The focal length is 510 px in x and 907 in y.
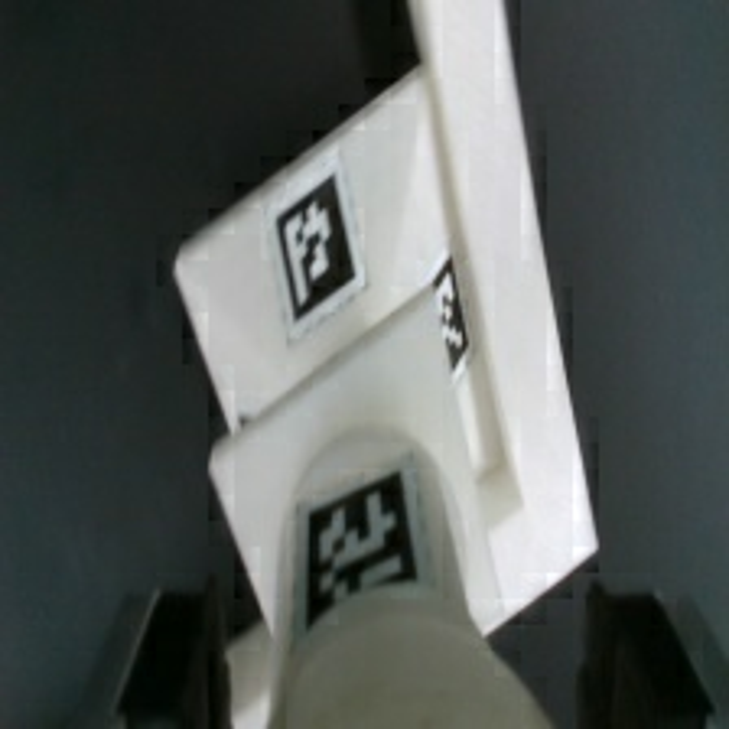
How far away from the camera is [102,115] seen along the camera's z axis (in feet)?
0.55

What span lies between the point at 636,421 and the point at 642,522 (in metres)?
0.02

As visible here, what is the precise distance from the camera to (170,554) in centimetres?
19.4

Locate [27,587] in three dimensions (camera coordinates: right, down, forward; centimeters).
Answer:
(-12.9, 4.8, 19.4)

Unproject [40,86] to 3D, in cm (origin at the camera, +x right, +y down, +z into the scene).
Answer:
(-10.6, -5.0, 16.6)

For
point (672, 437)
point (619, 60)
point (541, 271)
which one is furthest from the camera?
point (672, 437)

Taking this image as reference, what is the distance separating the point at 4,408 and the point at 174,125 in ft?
0.28

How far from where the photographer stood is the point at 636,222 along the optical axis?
0.595ft

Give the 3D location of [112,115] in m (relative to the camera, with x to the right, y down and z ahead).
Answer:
(-0.084, -0.045, 0.169)

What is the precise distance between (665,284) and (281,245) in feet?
0.45

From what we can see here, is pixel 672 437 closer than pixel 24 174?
No

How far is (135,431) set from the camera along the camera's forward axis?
18.6cm

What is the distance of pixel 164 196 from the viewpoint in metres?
0.17

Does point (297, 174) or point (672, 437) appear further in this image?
point (672, 437)

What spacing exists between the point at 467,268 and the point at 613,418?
2.96 inches

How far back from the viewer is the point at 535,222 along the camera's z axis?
14.9 cm

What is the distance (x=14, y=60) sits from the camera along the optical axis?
165 millimetres

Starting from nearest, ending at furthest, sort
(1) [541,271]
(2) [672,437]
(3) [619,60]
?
(1) [541,271], (3) [619,60], (2) [672,437]

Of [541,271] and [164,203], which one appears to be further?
[164,203]

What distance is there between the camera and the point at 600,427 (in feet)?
0.63

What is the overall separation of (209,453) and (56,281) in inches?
2.39

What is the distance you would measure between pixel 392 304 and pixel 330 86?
46mm

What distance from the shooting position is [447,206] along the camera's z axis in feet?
0.53
